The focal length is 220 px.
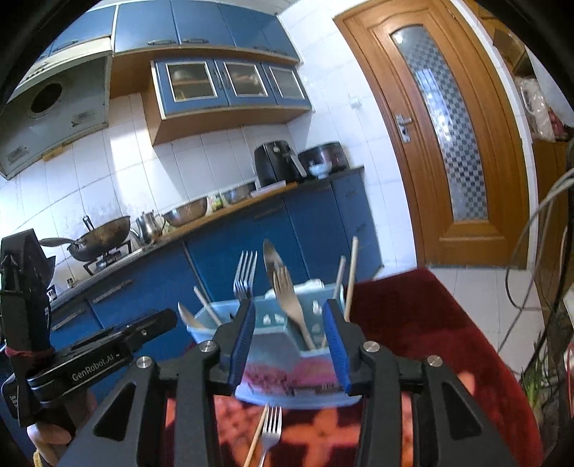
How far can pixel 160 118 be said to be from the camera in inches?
30.17

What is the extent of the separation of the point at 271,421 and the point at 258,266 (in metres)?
0.671

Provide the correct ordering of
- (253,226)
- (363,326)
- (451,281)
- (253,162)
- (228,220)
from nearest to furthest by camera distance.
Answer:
(363,326)
(228,220)
(253,226)
(451,281)
(253,162)

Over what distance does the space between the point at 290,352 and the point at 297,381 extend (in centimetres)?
4.9

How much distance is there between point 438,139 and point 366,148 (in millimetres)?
514

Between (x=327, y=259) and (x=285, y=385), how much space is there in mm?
965

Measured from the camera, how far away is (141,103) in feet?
2.912

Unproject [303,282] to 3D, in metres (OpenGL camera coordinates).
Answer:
(0.073, -0.153, -1.032)

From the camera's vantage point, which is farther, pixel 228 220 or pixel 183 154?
pixel 183 154

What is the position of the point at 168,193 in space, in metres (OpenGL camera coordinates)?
(-0.661, 0.312, -1.068)

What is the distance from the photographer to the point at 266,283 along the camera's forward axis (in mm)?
889

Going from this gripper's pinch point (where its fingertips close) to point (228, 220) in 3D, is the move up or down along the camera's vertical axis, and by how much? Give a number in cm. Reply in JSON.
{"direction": "up", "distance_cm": 14.4}

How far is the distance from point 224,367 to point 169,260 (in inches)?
26.03

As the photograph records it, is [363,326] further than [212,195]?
No

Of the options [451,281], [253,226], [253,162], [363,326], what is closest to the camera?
[363,326]

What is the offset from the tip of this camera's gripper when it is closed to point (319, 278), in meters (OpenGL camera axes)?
(0.163, -0.109, -0.985)

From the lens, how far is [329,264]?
117.2cm

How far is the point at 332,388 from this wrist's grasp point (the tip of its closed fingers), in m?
0.152

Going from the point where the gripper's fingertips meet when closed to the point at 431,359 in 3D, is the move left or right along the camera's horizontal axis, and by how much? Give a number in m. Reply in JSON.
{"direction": "right", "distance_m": 0.055}

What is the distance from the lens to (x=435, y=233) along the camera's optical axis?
1.230m

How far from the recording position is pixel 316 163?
134.4 cm

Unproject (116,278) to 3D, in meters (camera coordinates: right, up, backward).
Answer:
(-0.514, -0.085, -0.508)

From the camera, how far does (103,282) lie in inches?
18.81

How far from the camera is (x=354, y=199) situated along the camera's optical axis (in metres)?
1.361

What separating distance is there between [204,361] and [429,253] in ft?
5.295

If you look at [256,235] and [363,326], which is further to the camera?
[256,235]

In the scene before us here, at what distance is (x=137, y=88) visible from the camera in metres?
0.815
